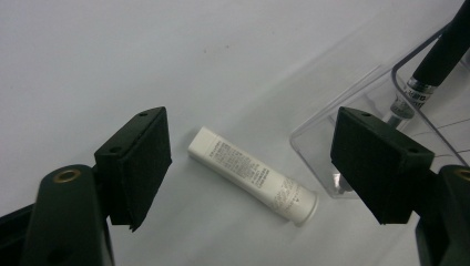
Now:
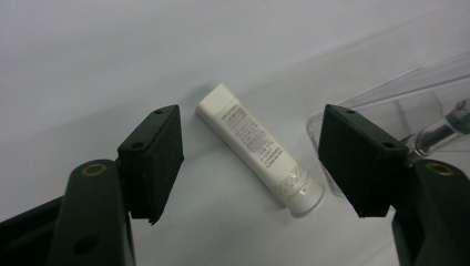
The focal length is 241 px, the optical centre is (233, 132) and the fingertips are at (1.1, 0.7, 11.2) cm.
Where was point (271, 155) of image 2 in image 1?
[259, 176]
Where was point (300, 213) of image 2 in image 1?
[300, 221]
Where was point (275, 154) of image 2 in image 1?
[263, 175]
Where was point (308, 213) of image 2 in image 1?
[307, 220]
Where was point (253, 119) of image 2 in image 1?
[236, 149]
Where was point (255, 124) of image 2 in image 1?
[240, 153]
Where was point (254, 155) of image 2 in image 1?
[245, 180]
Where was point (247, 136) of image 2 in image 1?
[235, 165]
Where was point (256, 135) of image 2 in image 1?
[243, 162]
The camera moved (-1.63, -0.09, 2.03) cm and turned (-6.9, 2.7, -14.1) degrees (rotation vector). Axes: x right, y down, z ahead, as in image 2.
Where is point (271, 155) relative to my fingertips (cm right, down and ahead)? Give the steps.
Same point in image 1: (259, 176)
Lens distortion: small
Without the rotation = (259, 176) rotated by (6.9, -2.7, 14.1) degrees = (240, 150)
Shift in x = 240 − 271 = -31 px
Pixels from centre = 240 − 233 = 7 px
Depth = (focal length × move right − pixels from centre × move ahead) ÷ shift = (241 × (-1.63) − 7 × 2.03) ÷ (-31) = (-392.83 − 14.21) ÷ (-31) = -407.04 ÷ (-31) = 13.1 cm
Right of the camera = (x − centre x) × depth ÷ focal length = (271 − 233) × 13.1 ÷ 241 = 2.1 cm
Down from the camera = (y − centre y) × depth ÷ focal length = (155 − 132) × 13.1 ÷ 241 = 1.3 cm
From the fingertips = (right, down, depth) − fingertips = (2.1, 1.3, 13.1) − (1.1, 0.7, 11.2) = (1.0, 0.6, 1.9) cm
Between the fingers? no
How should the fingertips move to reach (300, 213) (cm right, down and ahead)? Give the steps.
Same point in image 1: (300, 221)
Lens distortion: small
Without the rotation = (300, 221) rotated by (6.9, -2.7, 14.1) degrees = (267, 200)
Shift in x = 267 − 300 = -33 px
Pixels from centre = 267 − 233 = 34 px
Depth = (focal length × move right − pixels from centre × move ahead) ÷ shift = (241 × (-1.63) − 34 × 2.03) ÷ (-33) = (-392.83 − 69.02) ÷ (-33) = -461.85 ÷ (-33) = 14.0 cm
Right of the camera = (x − centre x) × depth ÷ focal length = (300 − 233) × 14.0 ÷ 241 = 3.9 cm
Down from the camera = (y − centre y) × depth ÷ focal length = (213 − 132) × 14.0 ÷ 241 = 4.7 cm
From the fingertips = (right, down, depth) − fingertips = (3.9, 4.7, 14.0) − (1.1, 0.7, 11.2) = (2.8, 4.0, 2.8) cm
Between the fingers? no
